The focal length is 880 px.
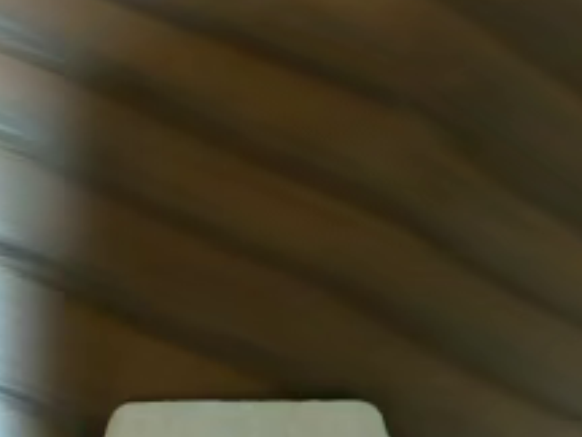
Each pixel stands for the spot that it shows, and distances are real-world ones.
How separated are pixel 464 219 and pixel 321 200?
16 mm

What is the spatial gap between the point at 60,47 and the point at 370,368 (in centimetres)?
4.8

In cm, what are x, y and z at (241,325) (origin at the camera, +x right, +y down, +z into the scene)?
(-0.6, 1.2, 9.5)

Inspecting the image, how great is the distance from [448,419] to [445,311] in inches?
0.52

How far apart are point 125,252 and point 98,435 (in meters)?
0.022

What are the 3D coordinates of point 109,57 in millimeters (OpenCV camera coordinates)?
(-18, -16, 86)

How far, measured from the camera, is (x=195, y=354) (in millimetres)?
95

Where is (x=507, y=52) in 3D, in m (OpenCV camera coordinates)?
(0.022, -0.017, 0.091)

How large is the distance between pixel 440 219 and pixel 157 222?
30 mm

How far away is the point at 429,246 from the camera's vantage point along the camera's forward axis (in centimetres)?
9.5

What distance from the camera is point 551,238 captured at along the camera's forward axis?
0.097 meters

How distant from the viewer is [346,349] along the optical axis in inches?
3.83

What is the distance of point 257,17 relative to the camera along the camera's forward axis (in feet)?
0.286

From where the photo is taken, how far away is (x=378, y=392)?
3.91 inches

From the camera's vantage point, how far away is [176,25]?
3.39 inches

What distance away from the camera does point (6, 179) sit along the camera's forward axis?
0.088 metres

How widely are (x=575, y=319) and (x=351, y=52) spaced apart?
40 millimetres

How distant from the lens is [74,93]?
3.41 inches
